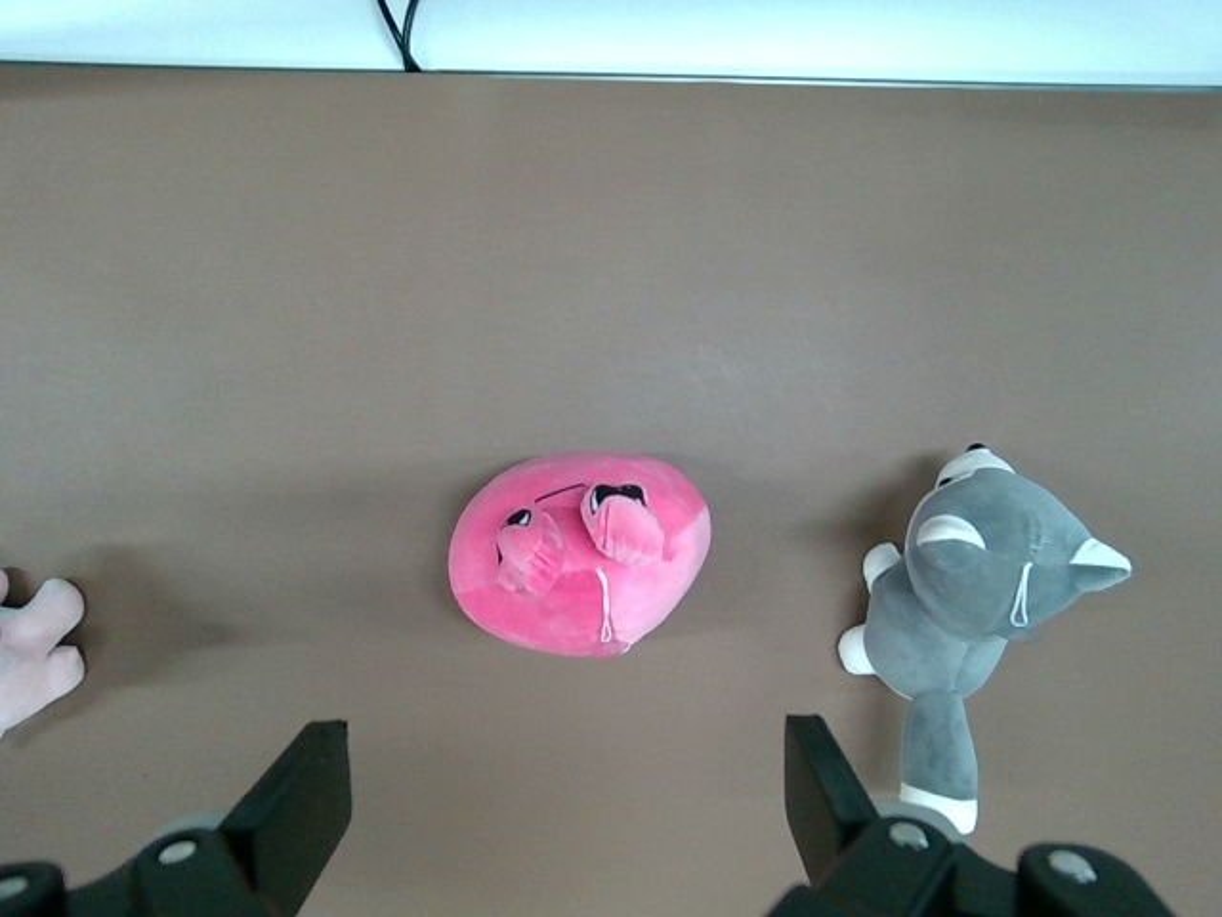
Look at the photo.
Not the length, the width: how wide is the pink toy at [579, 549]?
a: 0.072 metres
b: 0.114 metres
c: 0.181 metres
c
